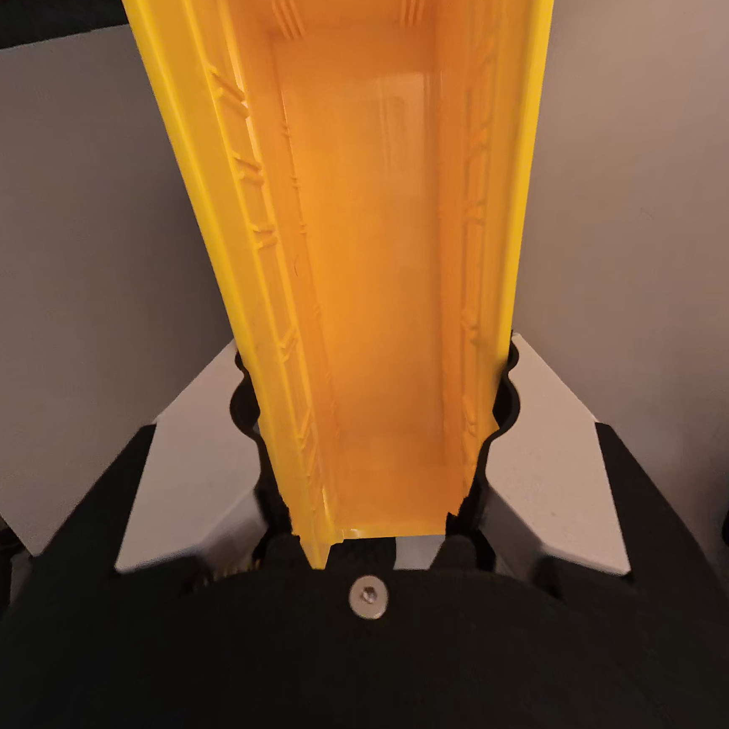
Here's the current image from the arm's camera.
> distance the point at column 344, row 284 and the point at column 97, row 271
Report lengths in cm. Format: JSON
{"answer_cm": 22.9}
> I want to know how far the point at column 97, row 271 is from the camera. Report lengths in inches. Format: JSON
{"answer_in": 11.6}
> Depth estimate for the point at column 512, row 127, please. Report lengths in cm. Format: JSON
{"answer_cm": 9.9}
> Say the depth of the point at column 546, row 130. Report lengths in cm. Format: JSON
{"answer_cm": 23.3}
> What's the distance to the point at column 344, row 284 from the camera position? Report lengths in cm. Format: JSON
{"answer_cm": 21.0}
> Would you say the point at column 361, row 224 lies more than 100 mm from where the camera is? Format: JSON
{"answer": true}
